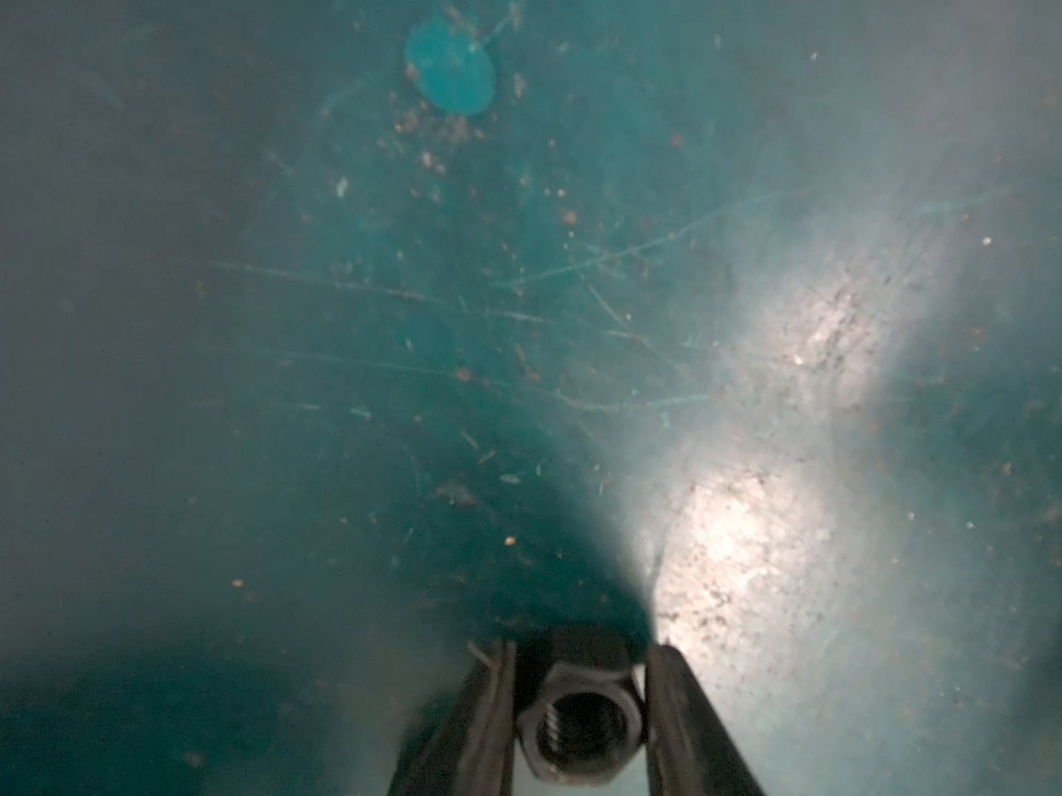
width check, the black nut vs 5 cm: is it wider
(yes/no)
No
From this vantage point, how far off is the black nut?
9.1 cm
